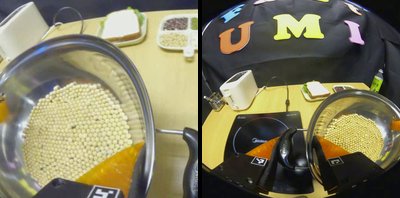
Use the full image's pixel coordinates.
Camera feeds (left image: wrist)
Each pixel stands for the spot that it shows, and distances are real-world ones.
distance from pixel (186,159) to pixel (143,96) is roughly 16.9 centimeters
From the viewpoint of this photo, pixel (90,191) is 8.1 centimeters away.
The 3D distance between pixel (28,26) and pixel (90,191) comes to 69.3 centimeters.
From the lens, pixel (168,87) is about 32.3 centimeters away.
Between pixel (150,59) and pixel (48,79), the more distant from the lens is pixel (150,59).
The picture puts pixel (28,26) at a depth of 60.8 centimeters.
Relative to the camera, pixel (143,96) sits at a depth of 13.9 centimeters.
